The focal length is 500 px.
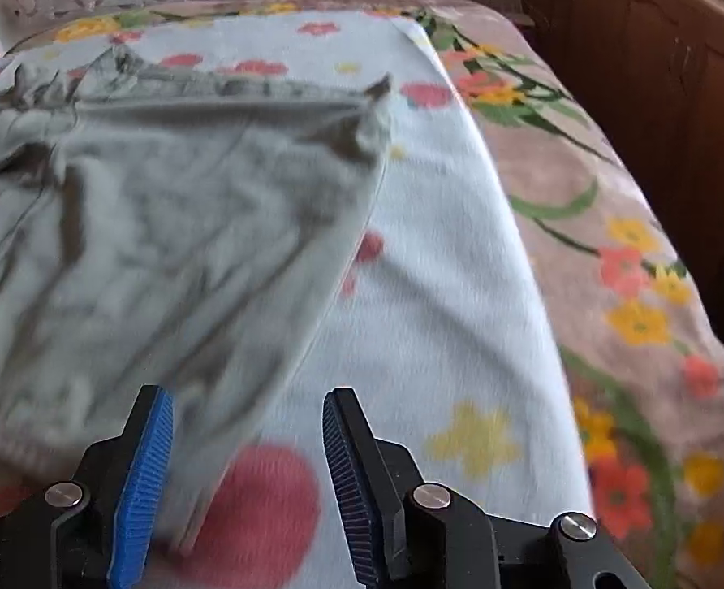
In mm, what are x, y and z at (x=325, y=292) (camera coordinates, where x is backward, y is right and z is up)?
(-228, -16, 1)

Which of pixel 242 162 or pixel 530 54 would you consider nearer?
pixel 242 162

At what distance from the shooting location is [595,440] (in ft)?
1.439

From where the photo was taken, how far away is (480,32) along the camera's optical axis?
4.023 feet

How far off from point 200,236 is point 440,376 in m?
0.136

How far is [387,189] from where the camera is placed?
0.292m

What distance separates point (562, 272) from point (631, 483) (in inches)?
10.82

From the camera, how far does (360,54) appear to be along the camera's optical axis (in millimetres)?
415

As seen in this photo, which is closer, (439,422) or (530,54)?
(439,422)

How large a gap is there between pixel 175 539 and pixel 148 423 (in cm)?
8.9

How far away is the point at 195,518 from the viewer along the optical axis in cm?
16.0

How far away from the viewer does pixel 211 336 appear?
0.681ft

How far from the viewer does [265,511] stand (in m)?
0.170

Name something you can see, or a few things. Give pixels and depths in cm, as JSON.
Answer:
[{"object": "pants", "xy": [88, 240], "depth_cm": 23.2}]

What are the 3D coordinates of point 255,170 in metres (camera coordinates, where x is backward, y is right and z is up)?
(-0.282, -0.061, 0.072)

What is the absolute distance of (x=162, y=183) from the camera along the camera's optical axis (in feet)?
0.885

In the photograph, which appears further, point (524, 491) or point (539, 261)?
point (539, 261)

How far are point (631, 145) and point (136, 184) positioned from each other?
1.618m
